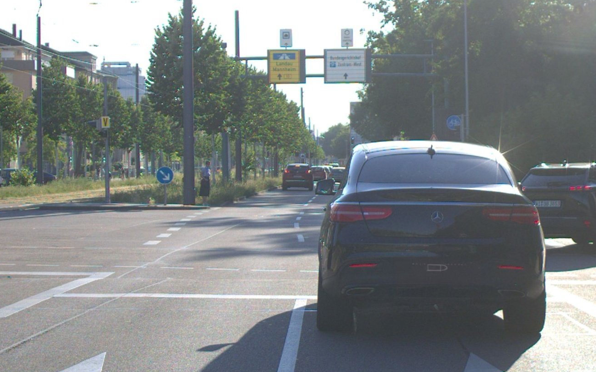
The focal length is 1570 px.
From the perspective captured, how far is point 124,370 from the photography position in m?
11.4

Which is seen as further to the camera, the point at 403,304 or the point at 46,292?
the point at 46,292

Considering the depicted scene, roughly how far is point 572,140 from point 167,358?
48952 mm

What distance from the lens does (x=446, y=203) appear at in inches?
504

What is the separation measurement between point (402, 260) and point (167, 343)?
6.94 ft

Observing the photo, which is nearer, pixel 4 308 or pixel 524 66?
pixel 4 308

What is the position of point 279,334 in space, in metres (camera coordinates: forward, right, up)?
(13.99, -0.17, -1.32)

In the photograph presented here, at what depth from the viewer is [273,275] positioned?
2200 cm

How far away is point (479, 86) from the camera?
228ft

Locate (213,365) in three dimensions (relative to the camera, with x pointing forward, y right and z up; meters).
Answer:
(11.88, -0.64, -1.36)

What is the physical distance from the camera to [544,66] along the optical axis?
6681 cm

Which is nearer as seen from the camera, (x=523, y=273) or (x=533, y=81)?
(x=523, y=273)

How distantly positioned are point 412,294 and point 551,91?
48.3 m

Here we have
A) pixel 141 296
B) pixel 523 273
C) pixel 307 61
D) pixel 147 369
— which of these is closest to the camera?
pixel 147 369

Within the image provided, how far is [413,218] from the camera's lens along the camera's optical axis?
1299cm

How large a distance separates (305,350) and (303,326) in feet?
6.03

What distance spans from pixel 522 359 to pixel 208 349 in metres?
2.54

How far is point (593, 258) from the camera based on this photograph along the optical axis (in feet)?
85.0

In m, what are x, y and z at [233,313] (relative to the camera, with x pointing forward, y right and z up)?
(15.98, -0.65, -1.29)

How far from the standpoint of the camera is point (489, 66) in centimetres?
6884

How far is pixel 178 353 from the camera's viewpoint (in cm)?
1252

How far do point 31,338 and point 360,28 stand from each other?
6459cm

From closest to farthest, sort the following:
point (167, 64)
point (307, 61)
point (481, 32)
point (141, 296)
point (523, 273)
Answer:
1. point (523, 273)
2. point (141, 296)
3. point (167, 64)
4. point (481, 32)
5. point (307, 61)
